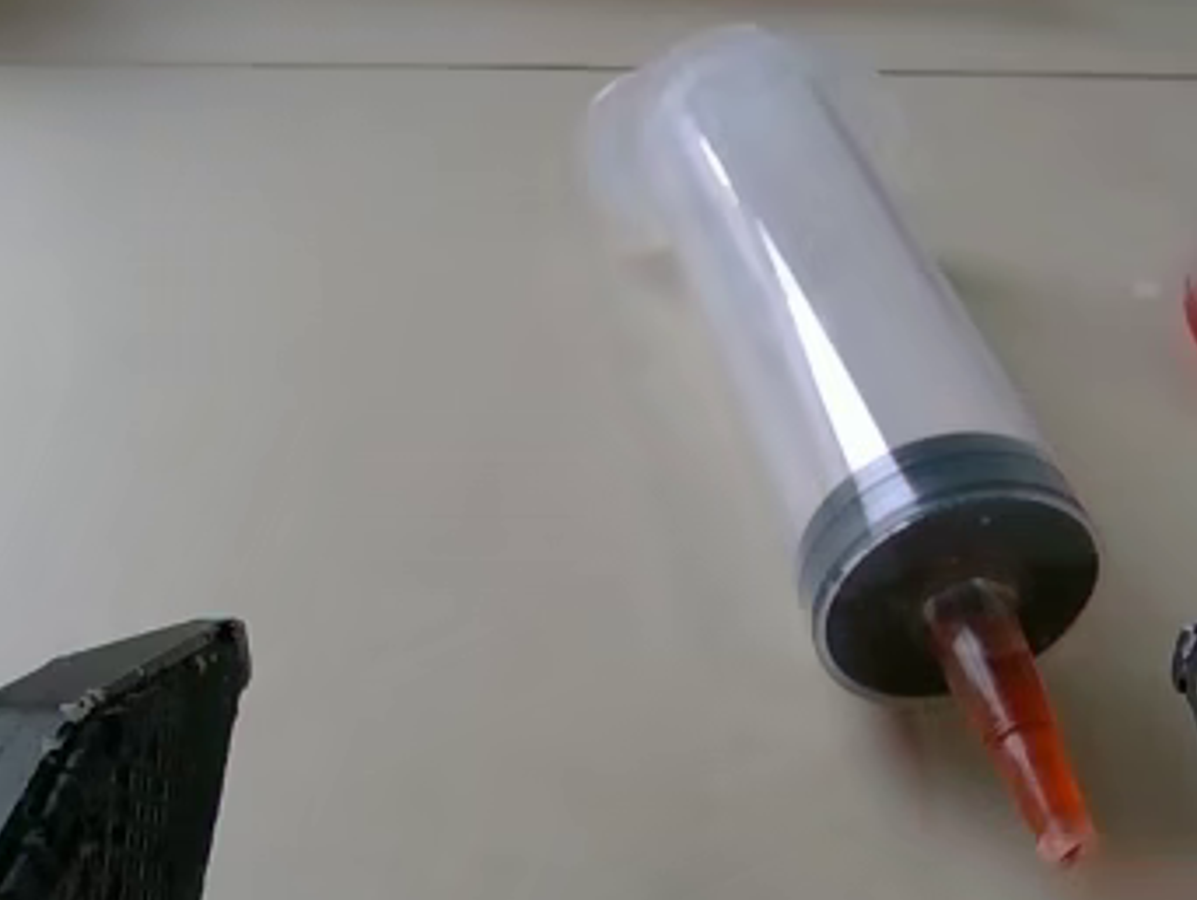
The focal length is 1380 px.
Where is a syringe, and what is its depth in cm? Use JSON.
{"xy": [950, 562], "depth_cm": 16.5}
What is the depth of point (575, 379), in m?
0.222
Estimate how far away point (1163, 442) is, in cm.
22.0
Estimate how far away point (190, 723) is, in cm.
8.9
